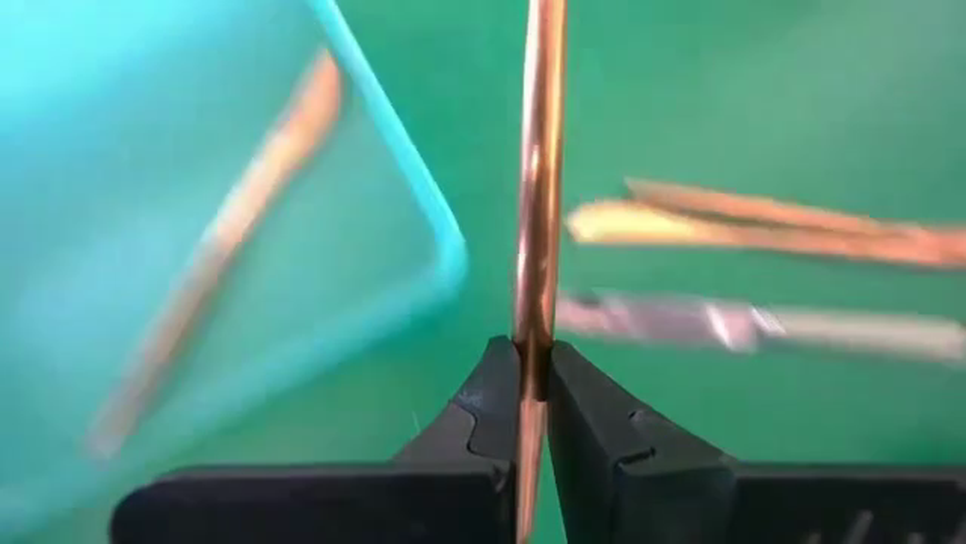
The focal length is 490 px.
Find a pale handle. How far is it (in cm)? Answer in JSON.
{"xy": [900, 334], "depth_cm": 25.0}
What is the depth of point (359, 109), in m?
0.238
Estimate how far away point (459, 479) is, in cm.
3.5
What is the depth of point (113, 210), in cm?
23.5
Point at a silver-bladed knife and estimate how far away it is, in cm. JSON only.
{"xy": [675, 319], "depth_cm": 24.7}
